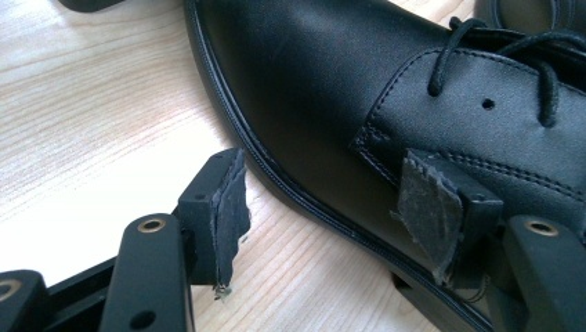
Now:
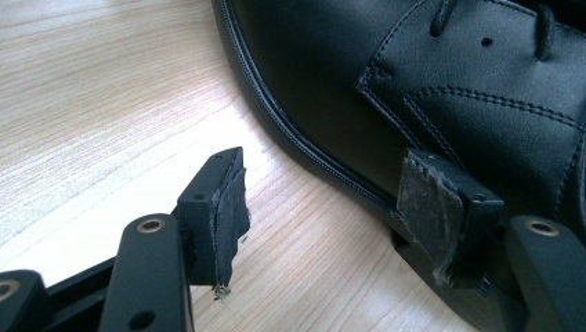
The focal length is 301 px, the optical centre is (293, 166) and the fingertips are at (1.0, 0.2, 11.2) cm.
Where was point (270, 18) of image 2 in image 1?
[255, 67]
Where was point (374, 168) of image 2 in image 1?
[371, 222]
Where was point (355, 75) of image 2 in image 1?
[351, 134]
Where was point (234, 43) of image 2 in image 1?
[217, 90]
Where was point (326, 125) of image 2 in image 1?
[320, 178]
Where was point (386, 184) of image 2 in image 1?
[385, 236]
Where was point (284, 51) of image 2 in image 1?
[271, 102]
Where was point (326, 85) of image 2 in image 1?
[320, 140]
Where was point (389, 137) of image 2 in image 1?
[387, 198]
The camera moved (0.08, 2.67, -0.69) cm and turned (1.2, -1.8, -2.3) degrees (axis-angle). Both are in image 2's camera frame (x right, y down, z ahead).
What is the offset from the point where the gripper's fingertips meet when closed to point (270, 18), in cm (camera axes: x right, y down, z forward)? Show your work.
In image 1: (255, 67)
Lens distortion: small
With the camera's turn undone = (255, 67) rotated by (-1.2, 1.8, 2.3) degrees = (269, 73)
Shift in y = 73 - 18 = 55 px
Pixels from centre = 73 - 166 = -93 px
Depth = (focal length * move down - pixels from centre * move ahead) / shift = (301 * 2.67 - (-93) * (-0.69)) / 55 = (803.67 - 64.17) / 55 = 739.5 / 55 = 13.4 cm
Right of the camera = (x - centre x) * depth / focal length = (270 - 293) * 13.4 / 301 = -1.0 cm
Down from the camera = (y - centre y) * depth / focal length = (18 - 166) * 13.4 / 301 = -6.6 cm
From the fingertips = (right, down, depth) - fingertips = (-1.0, -6.6, 13.4) - (1.0, 0.2, 11.2) = (-2.0, -6.8, 2.2) cm
Between the fingers? no
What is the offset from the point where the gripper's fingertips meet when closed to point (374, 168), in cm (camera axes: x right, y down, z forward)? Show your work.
In image 1: (371, 222)
Lens distortion: small
With the camera's turn undone = (371, 222) rotated by (-1.2, 1.8, 2.3) degrees = (379, 232)
Shift in y = 232 - 168 = 64 px
Pixels from centre = 232 - 166 = 66 px
Depth = (focal length * move down - pixels from centre * move ahead) / shift = (301 * 2.67 - 66 * (-0.69)) / 64 = (803.67 - (-45.54)) / 64 = 849.21 / 64 = 13.3 cm
Right of the camera = (x - centre x) * depth / focal length = (374 - 293) * 13.3 / 301 = 3.6 cm
Down from the camera = (y - centre y) * depth / focal length = (168 - 166) * 13.3 / 301 = 0.1 cm
From the fingertips = (right, down, depth) - fingertips = (3.6, 0.1, 13.3) - (1.0, 0.2, 11.2) = (2.6, -0.1, 2.1) cm
Between the fingers? no
